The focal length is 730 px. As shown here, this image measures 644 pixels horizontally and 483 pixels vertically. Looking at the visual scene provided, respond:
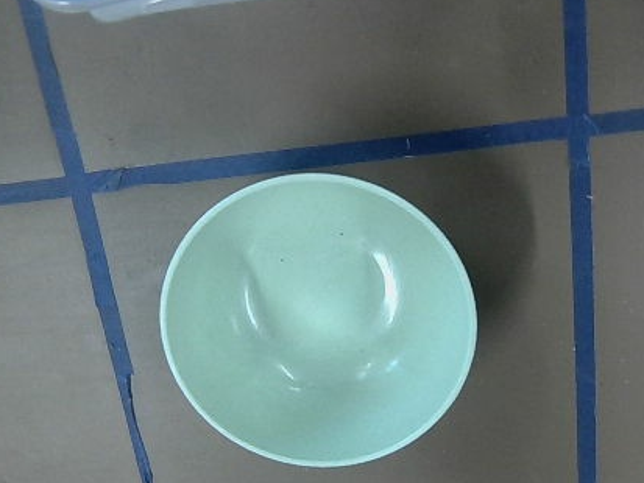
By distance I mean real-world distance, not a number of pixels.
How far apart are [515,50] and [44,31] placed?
0.699ft

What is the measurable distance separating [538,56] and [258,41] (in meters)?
0.126

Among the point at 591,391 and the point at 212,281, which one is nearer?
the point at 212,281

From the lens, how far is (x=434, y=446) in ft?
1.263

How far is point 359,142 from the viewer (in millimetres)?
342

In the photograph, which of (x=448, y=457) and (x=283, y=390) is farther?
(x=448, y=457)

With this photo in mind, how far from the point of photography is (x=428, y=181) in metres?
0.344

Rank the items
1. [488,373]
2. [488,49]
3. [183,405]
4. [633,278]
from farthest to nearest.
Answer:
[183,405], [488,373], [633,278], [488,49]

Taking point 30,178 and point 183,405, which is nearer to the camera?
point 30,178

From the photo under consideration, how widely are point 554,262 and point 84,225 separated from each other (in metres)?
0.232

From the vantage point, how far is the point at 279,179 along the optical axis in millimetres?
294

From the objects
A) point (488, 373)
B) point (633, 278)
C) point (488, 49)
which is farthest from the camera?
point (488, 373)

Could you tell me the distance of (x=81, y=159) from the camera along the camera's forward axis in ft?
1.181

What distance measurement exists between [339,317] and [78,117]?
156 mm

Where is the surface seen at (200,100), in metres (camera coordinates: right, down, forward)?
(-0.056, -0.065, 0.346)

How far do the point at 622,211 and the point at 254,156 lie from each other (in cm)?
17.7

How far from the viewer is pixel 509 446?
380mm

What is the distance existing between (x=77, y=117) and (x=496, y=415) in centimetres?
25.6

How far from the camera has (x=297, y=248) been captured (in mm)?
357

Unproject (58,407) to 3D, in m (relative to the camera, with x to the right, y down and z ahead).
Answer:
(-0.142, 0.090, 0.401)

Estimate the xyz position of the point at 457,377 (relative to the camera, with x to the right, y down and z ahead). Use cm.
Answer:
(5.9, 5.9, 30.9)

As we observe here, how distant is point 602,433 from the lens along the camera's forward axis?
37.2 centimetres

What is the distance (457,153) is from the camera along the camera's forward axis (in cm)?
33.8
